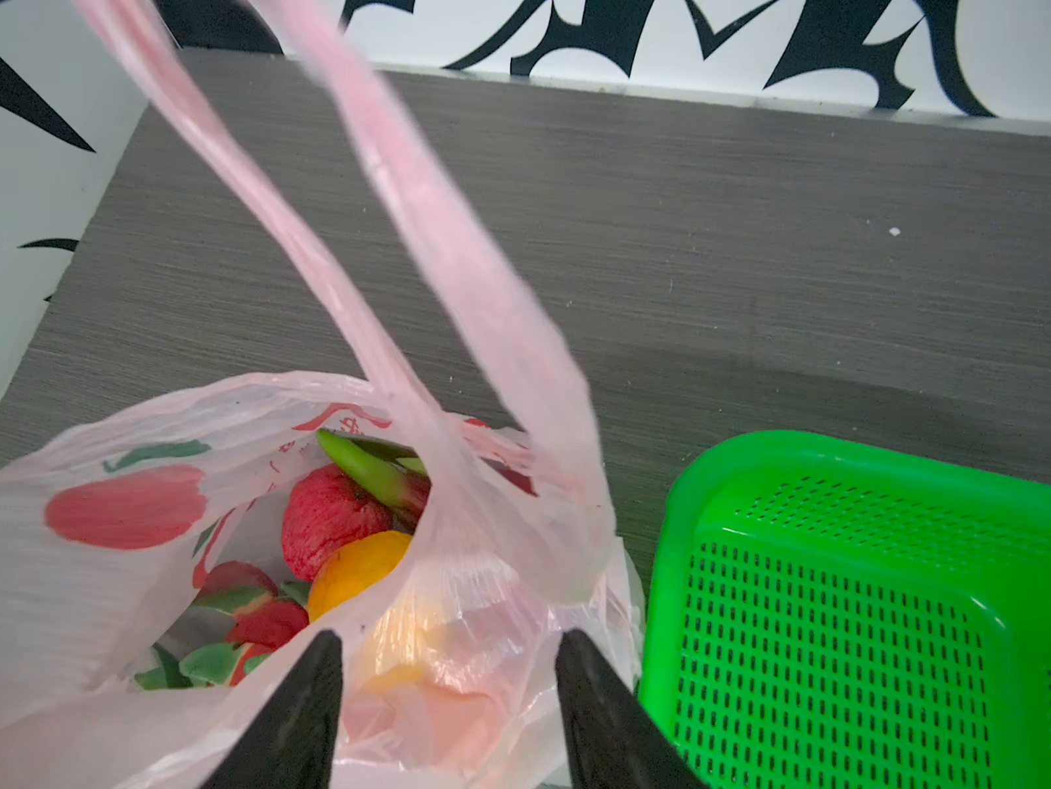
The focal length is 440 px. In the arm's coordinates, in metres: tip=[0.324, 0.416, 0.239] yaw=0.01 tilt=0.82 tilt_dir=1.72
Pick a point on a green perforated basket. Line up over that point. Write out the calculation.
Green perforated basket: at (873, 614)
Going straight down, the gripper lands at: (510, 593)
Gap right in the image ≈ 0.225 m
Gap up in the image ≈ -0.007 m
Image right, in the arm's axes = (cos(yaw), sin(yaw)) = (cos(0.01), sin(0.01)) = (1.000, 0.010)
Image up, in the arm's axes = (-sin(yaw), cos(yaw)) = (-0.010, 1.000)
Move = gap right · image right + gap up · image up = 0.225 · (1.000, 0.010) + (-0.007) · (-0.010, 1.000) = (0.225, -0.005) m
Target = tip + move = (0.324, 0.416) + (0.225, -0.005) = (0.549, 0.411) m
Distance to move = √(0.225² + (-0.005)²) = 0.225 m
Lined up already (within 0.02 m)? 0.225 ≥ 0.02, so no
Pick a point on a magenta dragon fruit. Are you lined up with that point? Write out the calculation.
Magenta dragon fruit: at (330, 521)
Going straight down, the gripper lands at: (510, 593)
Gap right in the image ≈ -0.095 m
Gap up in the image ≈ 0.037 m
Image right, in the arm's axes = (cos(yaw), sin(yaw)) = (cos(0.01), sin(0.01)) = (1.000, 0.010)
Image up, in the arm's axes = (-sin(yaw), cos(yaw)) = (-0.010, 1.000)
Move = gap right · image right + gap up · image up = -0.095 · (1.000, 0.010) + 0.037 · (-0.010, 1.000) = (-0.095, 0.036) m
Target = tip + move = (0.324, 0.416) + (-0.095, 0.036) = (0.229, 0.452) m
Distance to move = √((-0.095)² + 0.036²) = 0.102 m
Lined up (within 0.02 m)? 0.102 ≥ 0.02, so no
